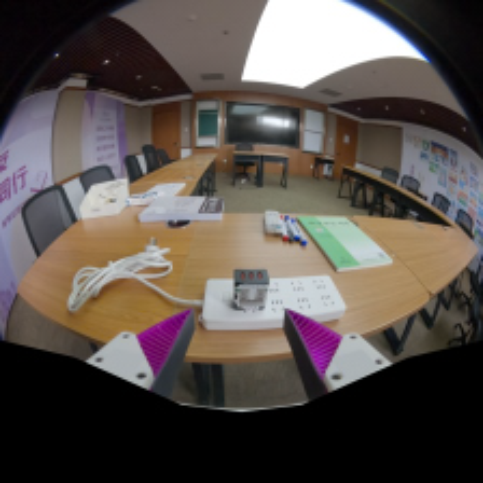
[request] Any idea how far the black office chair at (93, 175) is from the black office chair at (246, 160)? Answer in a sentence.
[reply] Measured point to point, the black office chair at (93, 175) and the black office chair at (246, 160) are 322.5cm apart.
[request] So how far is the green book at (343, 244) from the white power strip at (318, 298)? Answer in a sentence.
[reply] The distance from the green book at (343, 244) to the white power strip at (318, 298) is 25.9cm.
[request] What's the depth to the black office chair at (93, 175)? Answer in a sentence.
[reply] The depth of the black office chair at (93, 175) is 121.8cm.
